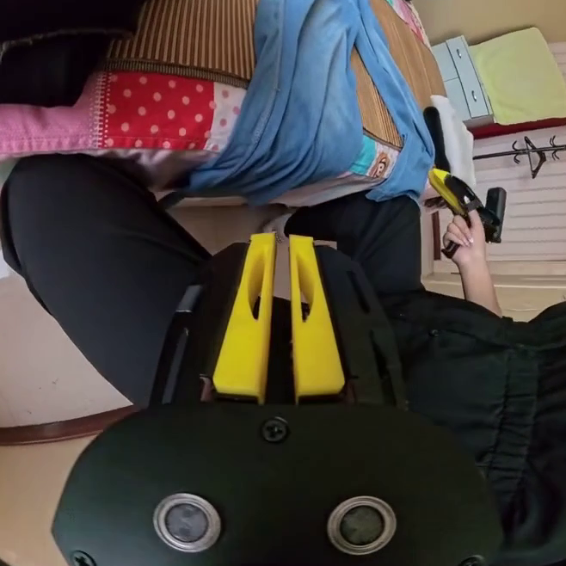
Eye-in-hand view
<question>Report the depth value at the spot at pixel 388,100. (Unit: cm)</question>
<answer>51.4 cm</answer>
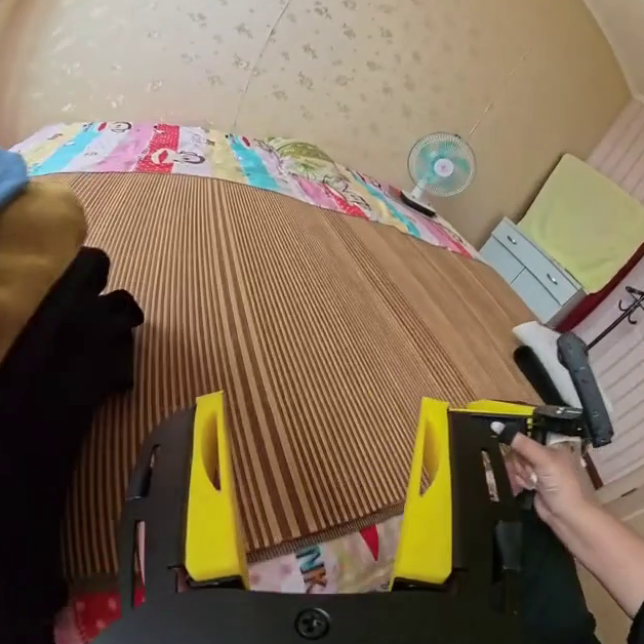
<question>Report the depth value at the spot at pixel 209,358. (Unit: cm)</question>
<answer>36.8 cm</answer>
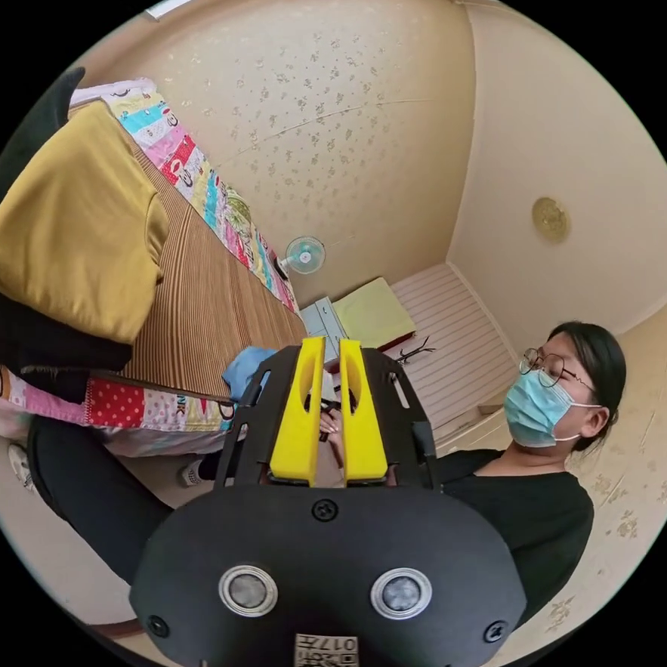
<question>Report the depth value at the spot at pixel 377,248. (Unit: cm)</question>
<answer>309.7 cm</answer>
